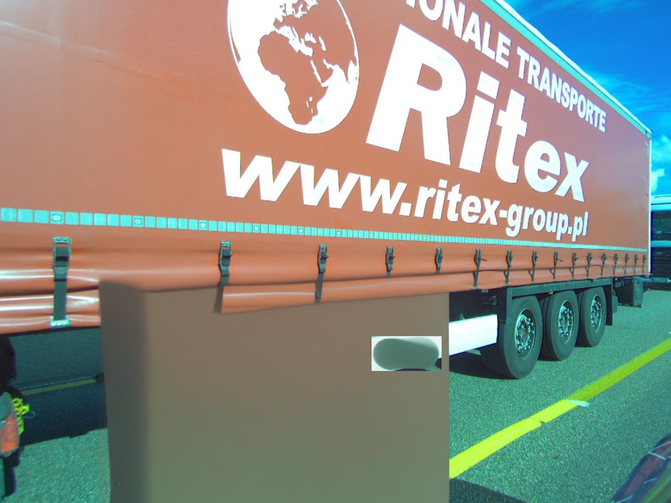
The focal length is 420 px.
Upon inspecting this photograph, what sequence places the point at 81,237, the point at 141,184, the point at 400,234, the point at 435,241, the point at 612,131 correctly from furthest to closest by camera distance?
the point at 612,131 → the point at 435,241 → the point at 400,234 → the point at 141,184 → the point at 81,237

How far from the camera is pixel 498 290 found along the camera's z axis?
4.68 meters

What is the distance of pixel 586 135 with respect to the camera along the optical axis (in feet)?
19.7

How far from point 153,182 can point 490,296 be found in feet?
12.3

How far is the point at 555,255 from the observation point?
17.5 ft

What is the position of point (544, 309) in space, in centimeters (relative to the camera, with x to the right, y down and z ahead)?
(279, 75, 565)

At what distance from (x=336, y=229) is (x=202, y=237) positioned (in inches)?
42.9

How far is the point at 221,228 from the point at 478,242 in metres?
2.87

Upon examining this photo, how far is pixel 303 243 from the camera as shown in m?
3.13

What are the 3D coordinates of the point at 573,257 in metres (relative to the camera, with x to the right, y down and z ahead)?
(3.21, 0.08, 5.70)

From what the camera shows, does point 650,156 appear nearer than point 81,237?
No

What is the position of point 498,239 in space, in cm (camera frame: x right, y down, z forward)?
(169, -12, 436)

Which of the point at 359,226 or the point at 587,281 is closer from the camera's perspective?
the point at 359,226

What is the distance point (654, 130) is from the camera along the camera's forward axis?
8828 mm

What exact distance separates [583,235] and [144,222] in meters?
5.92

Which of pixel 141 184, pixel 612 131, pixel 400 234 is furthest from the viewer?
pixel 612 131

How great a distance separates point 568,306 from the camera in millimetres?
5828

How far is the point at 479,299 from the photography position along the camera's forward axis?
482 centimetres

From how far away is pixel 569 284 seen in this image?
5.72 metres

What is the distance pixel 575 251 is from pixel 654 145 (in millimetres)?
5099

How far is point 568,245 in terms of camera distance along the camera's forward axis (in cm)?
554

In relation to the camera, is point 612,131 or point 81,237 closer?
point 81,237

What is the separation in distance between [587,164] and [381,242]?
4140 mm
